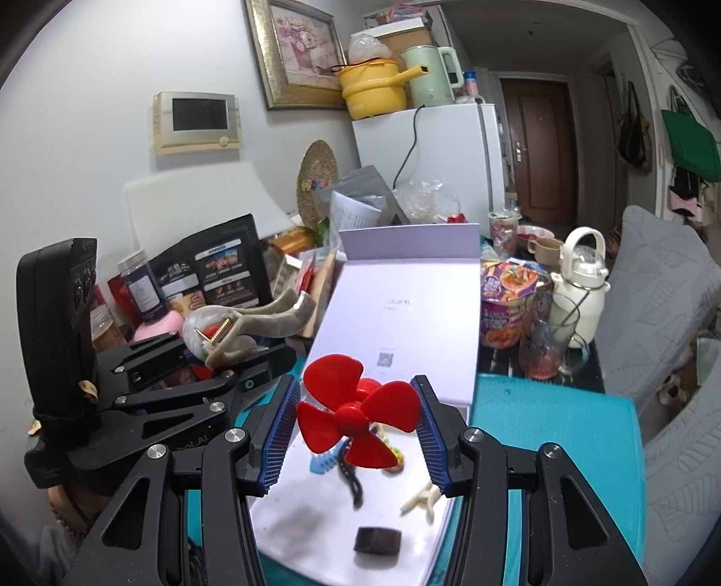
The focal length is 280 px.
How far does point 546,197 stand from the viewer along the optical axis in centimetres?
275.2

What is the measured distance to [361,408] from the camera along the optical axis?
9.8 centimetres

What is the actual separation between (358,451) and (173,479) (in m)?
0.071

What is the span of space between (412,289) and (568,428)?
29.2 cm

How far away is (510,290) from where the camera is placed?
1.212ft

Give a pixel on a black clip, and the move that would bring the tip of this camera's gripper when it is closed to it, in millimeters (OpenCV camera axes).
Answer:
(352, 485), offset (-3, 165, 140)

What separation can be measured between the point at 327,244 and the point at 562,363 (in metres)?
0.553

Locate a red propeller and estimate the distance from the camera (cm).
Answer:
(356,415), 9.7 cm

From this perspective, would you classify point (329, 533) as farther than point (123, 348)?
Yes

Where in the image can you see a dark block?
[377,541]

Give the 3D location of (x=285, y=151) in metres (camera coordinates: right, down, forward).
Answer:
(-0.203, -0.460, 0.709)

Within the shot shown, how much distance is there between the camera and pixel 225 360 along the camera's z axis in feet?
0.443

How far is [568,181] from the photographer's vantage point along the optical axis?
2.445m

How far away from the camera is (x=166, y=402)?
10.4 cm

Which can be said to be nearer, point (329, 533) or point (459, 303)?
point (329, 533)

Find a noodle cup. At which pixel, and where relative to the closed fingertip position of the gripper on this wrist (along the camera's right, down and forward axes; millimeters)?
(509, 307), offset (227, -37, 233)

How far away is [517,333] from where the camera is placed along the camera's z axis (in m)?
0.401

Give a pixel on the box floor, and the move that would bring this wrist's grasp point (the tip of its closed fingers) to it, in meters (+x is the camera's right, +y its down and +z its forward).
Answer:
[406, 523], offset (0.052, 0.186, 0.090)

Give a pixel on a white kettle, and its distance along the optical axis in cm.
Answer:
(584,289), 30.6 cm

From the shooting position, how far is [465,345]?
31.1cm

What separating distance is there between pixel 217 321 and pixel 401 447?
0.261 meters

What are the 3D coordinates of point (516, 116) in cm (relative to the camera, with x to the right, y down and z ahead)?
(202.1, -238.4, 239.8)
